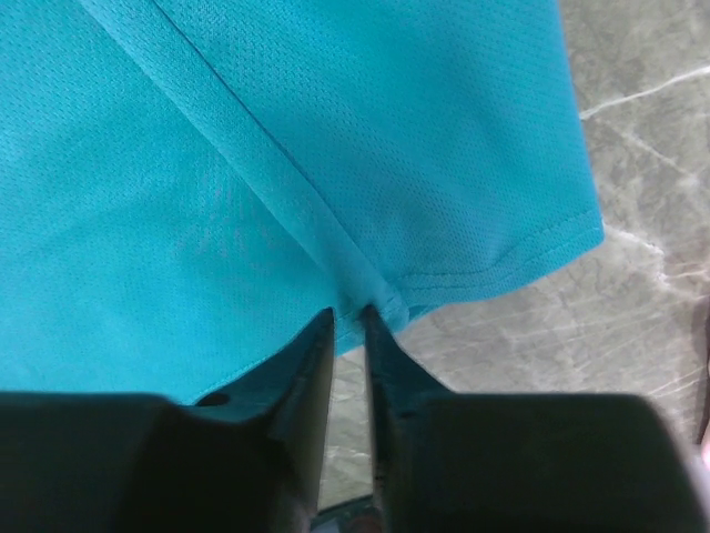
1. Is the teal cloth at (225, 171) sitting left or right of the fingertips?
Left
2. Determine the axial distance between the fingertips and the teal cloth. Give it in cm.
1.4 centimeters
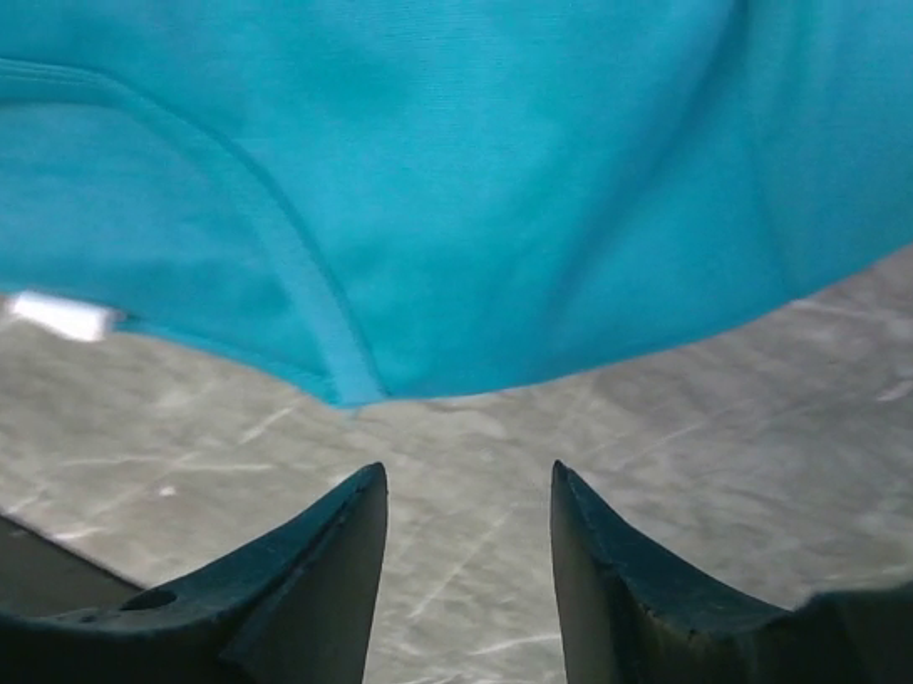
3. Is the teal cloth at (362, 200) sitting left or right of the fingertips?
Left
4. Determine the axial distance between the fingertips and the teal cloth. Give it in cm.
7.0 centimeters
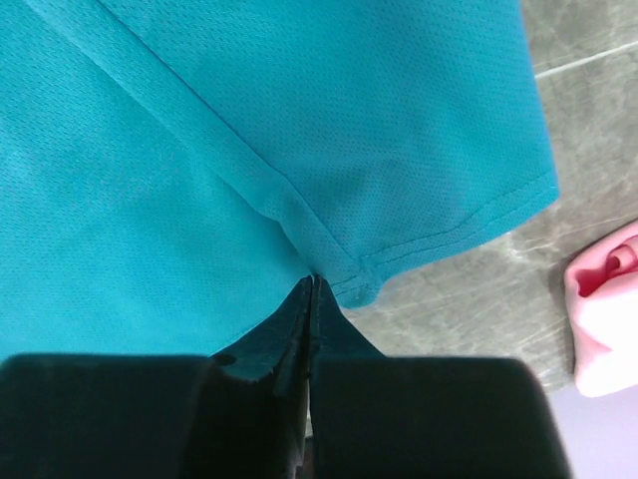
5. Is the teal cloth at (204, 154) sitting left or right of the fingertips?
Left
6. Determine the axial distance between the fingertips and the teal cloth. Give it in cm.
0.9 centimeters
